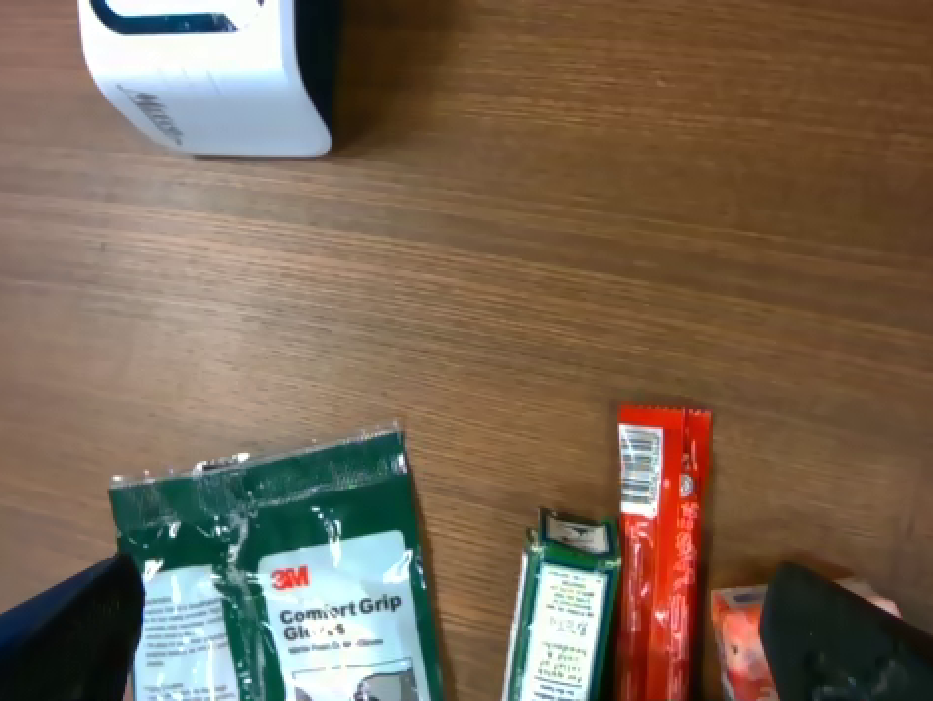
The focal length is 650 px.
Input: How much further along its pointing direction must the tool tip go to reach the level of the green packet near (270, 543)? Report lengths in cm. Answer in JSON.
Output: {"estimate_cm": 14.1}
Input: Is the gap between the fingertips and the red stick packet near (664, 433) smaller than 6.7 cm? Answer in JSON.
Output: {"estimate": false}
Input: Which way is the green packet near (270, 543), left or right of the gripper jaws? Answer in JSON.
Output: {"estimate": "left"}
